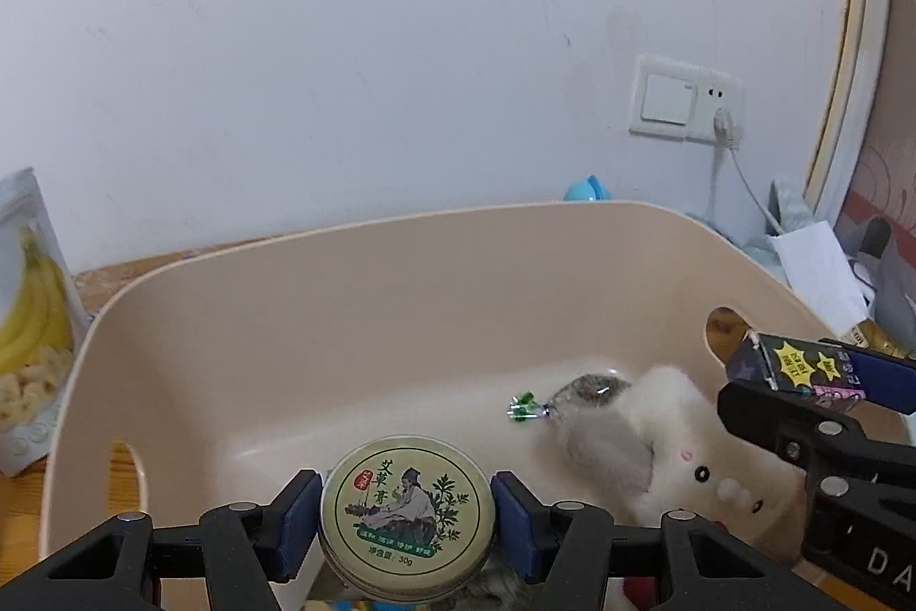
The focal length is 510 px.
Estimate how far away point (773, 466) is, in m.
0.156
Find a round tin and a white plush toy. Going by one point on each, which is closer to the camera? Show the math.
Round tin: pixel (406, 506), depth ≈ 13.0 cm
White plush toy: pixel (657, 451), depth ≈ 18.0 cm
Depths: 13.0 < 18.0
Closer to the camera: round tin
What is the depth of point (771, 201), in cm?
57.7
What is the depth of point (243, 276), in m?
0.211
